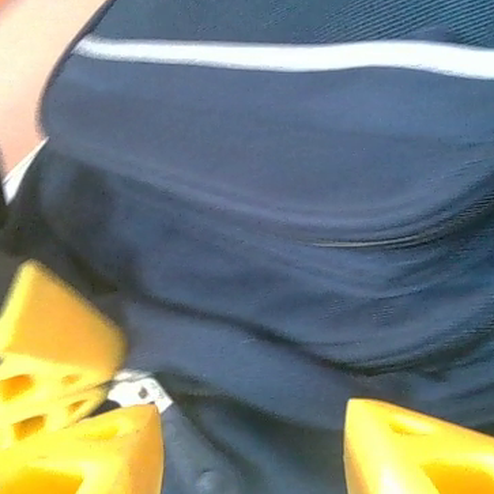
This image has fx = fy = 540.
Gripper needs to go left or right to reach the bag near 358,155? right
would 4.1 cm of forward travel leave the gripper short of the bag near 358,155 Yes
